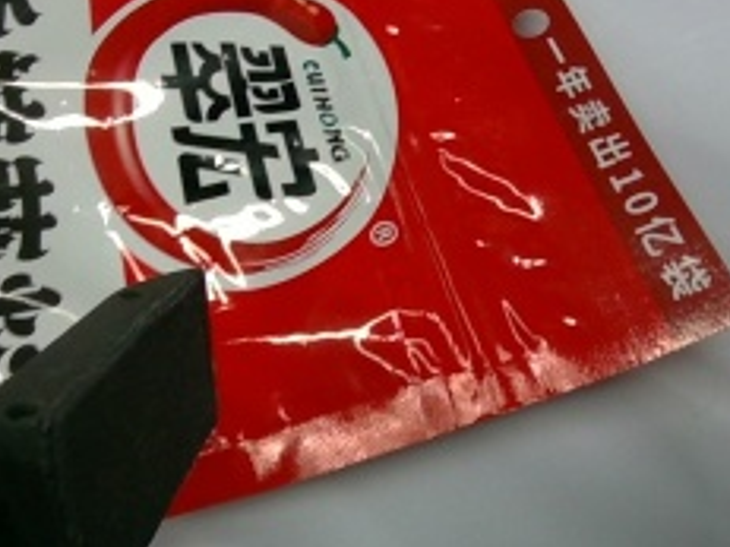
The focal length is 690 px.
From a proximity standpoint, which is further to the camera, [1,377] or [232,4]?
[232,4]

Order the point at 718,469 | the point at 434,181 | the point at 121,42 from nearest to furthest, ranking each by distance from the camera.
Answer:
1. the point at 718,469
2. the point at 434,181
3. the point at 121,42

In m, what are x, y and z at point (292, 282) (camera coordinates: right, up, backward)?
(-0.013, -0.002, -0.128)

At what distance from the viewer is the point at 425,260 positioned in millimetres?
128

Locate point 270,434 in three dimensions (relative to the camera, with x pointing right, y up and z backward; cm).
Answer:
(-1.5, -2.6, -11.5)

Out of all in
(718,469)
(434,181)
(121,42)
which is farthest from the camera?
(121,42)

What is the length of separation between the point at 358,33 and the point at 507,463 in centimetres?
9.8

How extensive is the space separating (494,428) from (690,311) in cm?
4.0

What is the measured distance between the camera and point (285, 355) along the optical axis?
0.121m

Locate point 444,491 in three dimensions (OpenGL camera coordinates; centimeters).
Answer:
(1.3, -3.5, -11.2)

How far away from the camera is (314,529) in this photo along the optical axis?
11.0cm

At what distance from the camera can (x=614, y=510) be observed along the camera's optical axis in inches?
4.29

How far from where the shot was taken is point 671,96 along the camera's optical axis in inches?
5.80

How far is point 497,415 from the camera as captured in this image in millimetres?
115

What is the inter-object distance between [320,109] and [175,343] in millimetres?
78

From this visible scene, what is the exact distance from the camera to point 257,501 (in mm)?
113

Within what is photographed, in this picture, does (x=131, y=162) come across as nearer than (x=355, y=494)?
No

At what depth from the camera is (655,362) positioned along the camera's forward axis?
11.9 cm

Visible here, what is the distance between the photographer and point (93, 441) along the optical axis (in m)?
0.066

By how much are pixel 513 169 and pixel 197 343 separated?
2.92 inches

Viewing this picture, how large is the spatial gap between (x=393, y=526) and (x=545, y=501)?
25 mm

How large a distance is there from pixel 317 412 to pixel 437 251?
37 millimetres

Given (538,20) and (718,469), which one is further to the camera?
(538,20)
